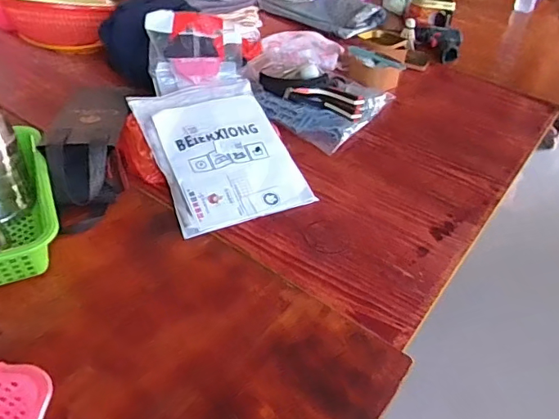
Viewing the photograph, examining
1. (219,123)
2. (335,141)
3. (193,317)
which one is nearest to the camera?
(193,317)

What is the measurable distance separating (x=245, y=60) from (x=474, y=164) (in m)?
0.583

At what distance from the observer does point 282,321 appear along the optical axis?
2.043ft

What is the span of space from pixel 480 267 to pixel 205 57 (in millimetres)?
1023

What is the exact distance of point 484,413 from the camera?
168.4 centimetres

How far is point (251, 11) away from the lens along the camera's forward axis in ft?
4.109

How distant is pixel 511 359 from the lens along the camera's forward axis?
152.5 cm

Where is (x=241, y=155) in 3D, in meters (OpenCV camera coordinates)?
(-0.065, -0.093, 0.827)

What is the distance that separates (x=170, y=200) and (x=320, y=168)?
0.909 ft

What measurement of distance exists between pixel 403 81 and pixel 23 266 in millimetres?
881

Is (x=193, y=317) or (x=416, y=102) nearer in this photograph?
(x=193, y=317)

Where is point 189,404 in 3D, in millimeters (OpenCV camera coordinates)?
(-99, 216, 538)

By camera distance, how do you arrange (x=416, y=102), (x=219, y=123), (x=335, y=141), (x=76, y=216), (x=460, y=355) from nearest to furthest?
(x=76, y=216) < (x=219, y=123) < (x=335, y=141) < (x=416, y=102) < (x=460, y=355)

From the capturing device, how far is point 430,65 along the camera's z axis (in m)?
1.263

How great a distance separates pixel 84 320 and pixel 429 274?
1.561ft

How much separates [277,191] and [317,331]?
0.867 ft

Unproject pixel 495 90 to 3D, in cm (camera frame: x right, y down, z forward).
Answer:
(53.6, -29.6, 115.2)

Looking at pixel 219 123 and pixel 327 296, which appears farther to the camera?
pixel 219 123

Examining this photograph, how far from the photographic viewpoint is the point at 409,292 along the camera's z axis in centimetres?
67.4

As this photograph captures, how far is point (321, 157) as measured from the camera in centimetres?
90.9

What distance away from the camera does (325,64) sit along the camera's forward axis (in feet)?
3.952

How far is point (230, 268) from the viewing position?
687mm

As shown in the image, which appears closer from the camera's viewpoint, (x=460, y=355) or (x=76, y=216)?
(x=76, y=216)
